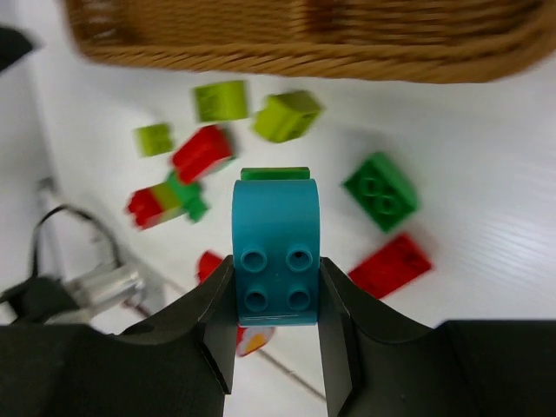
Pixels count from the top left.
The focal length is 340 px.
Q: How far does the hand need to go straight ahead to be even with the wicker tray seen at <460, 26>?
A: The approach depth from the fingertips to the wicker tray seen at <460, 26> is about 11.1 centimetres.
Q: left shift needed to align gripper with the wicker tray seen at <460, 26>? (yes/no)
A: No
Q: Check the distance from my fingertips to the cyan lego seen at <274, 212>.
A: Distance from the claw tips to the cyan lego seen at <274, 212> is estimated at 3.3 centimetres.
